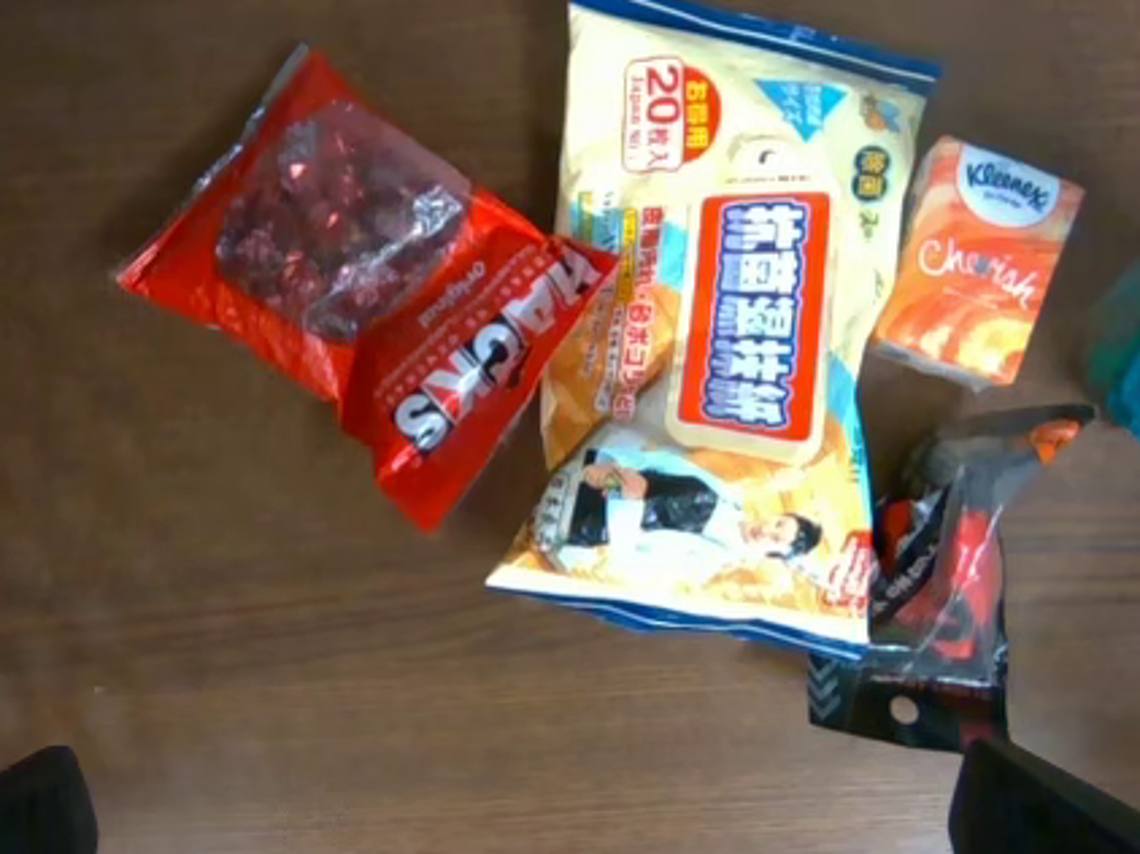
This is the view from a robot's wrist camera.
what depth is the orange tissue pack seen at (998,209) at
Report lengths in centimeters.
30.0 centimeters.

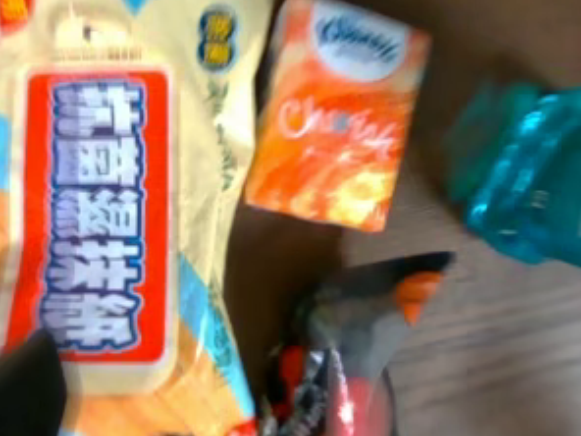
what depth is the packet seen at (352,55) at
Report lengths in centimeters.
22.0 centimeters.

